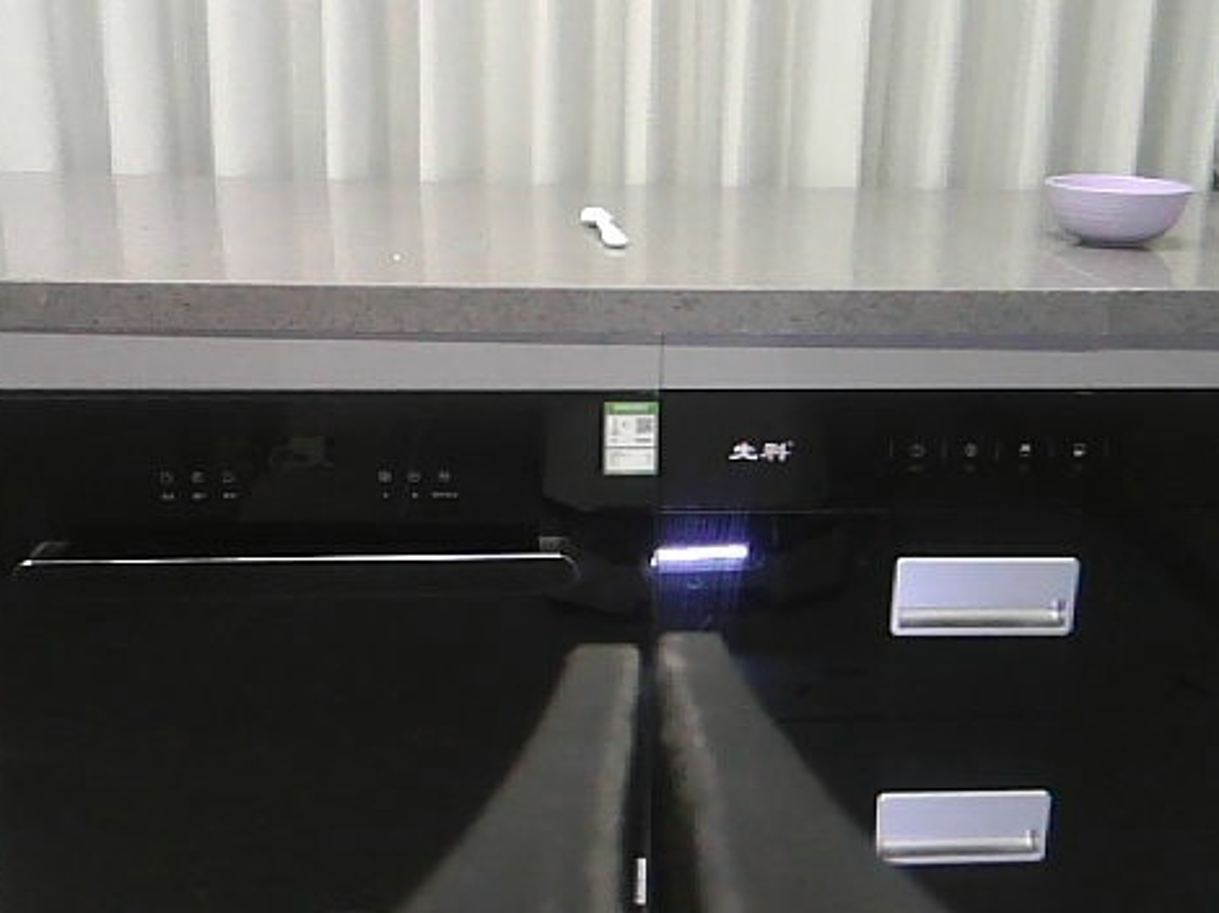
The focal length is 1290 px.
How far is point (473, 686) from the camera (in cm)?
109.6
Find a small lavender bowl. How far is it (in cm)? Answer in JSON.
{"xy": [1095, 208], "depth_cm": 121.7}
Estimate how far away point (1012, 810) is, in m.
1.186
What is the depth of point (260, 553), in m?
1.073
